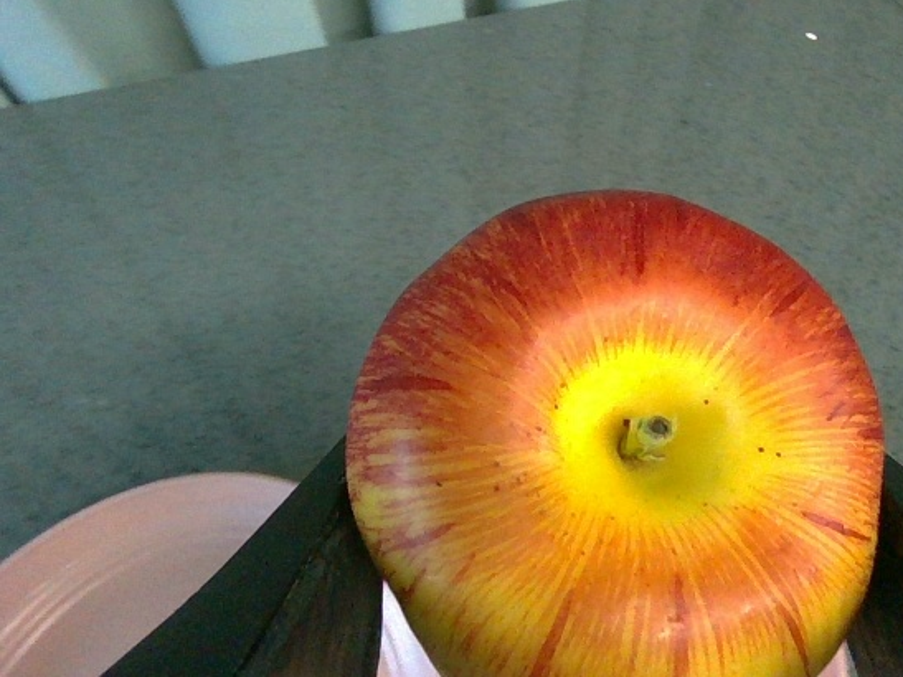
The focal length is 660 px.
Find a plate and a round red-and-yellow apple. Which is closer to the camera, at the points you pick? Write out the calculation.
Plate: at (104, 577), depth ≈ 25.2 cm
Round red-and-yellow apple: at (618, 436), depth ≈ 7.5 cm
Depths: 7.5 < 25.2
Closer to the camera: round red-and-yellow apple
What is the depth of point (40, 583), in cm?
24.1
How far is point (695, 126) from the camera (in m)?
0.453
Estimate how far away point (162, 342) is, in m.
0.333
